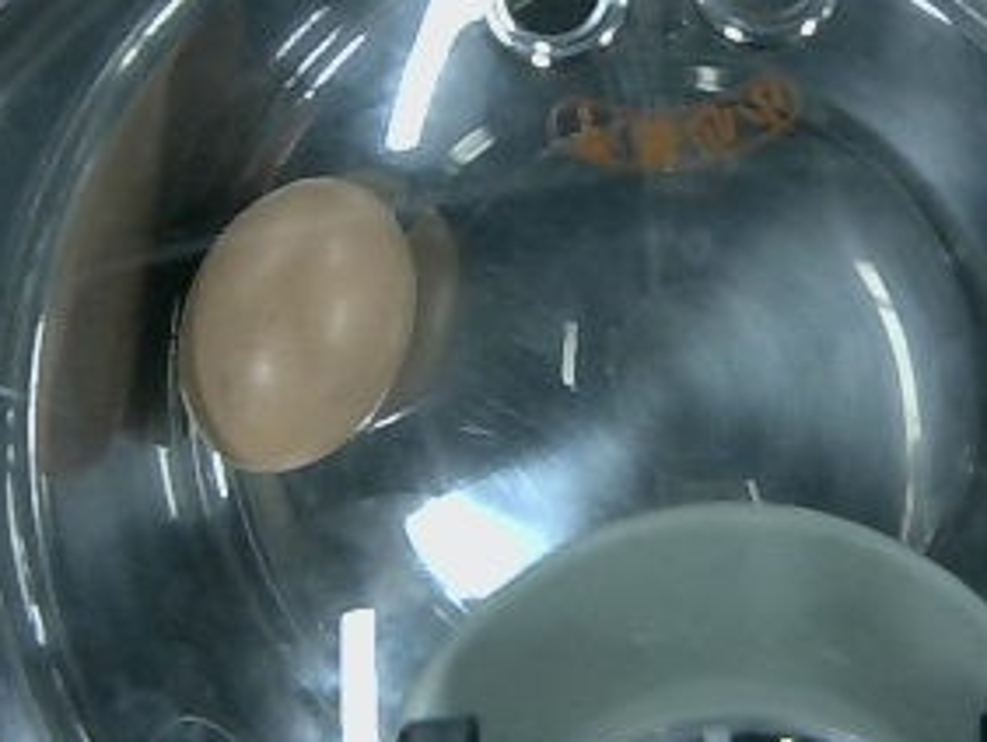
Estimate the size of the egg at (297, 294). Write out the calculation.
Actual size ≈ 4.5 cm
Edge pixels: (297, 183), (297, 467)
Apparent size = 467 − 183 = 284 px
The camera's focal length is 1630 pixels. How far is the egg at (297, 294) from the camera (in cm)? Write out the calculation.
Depth = focal length × actual size ÷ apparent size = 1630 × 4.5 ÷ 284 = 25.8 cm
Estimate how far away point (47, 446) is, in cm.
24.1
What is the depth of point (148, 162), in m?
0.23
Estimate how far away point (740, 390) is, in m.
0.28
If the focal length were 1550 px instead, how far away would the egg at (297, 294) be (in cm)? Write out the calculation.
Depth = focal length × actual size ÷ apparent size = 1550 × 4.5 ÷ 284 = 24.6 cm
